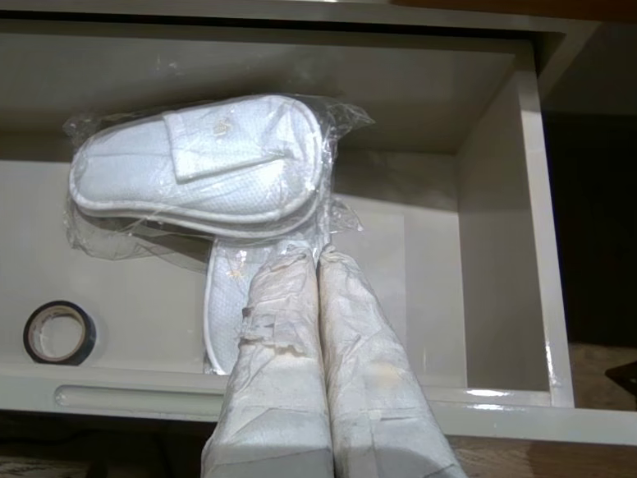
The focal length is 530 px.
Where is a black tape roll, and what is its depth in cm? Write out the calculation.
Location: (56, 309)
Edges: (24, 333), (95, 333)
Size in the image = 95 - 24 = 71 px
True size ≈ 6.3 cm
Distance from the camera = focal length · true size / size in the image = 530 · 6.3 / 71 = 47.0 cm
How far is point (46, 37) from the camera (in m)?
0.445
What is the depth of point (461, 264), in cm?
47.6
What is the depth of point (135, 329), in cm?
47.5
